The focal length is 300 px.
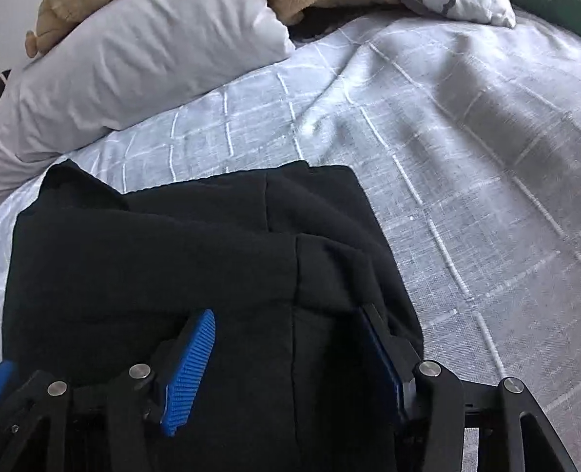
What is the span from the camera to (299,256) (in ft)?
0.47

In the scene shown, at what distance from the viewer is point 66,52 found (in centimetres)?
30.1

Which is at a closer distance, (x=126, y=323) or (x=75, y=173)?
(x=126, y=323)

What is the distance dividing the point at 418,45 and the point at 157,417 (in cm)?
35.6

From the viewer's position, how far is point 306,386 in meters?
0.12

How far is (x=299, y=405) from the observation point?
0.370 ft

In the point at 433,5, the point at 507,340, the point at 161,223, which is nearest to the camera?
the point at 507,340

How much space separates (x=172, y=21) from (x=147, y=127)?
14.8cm

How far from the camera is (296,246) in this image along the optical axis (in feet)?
0.49

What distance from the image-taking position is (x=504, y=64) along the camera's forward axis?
189 millimetres

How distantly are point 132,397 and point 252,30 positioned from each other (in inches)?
14.66

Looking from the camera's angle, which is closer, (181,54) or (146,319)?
(146,319)

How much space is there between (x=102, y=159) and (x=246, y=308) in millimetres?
336

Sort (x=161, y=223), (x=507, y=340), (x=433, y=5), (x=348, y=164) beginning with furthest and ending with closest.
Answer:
(x=433, y=5) → (x=348, y=164) → (x=161, y=223) → (x=507, y=340)

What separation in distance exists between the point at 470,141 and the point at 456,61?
0.11 metres

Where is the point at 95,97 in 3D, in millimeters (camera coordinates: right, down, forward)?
(-278, -199, 329)

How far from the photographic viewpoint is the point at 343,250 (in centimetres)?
14.2

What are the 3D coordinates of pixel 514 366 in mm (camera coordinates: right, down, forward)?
(99, 57, 95)

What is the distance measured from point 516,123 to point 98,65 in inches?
18.88

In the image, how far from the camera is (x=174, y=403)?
0.235ft

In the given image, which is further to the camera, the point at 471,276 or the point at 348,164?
the point at 348,164

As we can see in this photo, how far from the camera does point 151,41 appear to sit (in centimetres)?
29.8

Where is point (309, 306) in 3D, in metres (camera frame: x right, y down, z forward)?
(0.008, 0.031, 0.131)
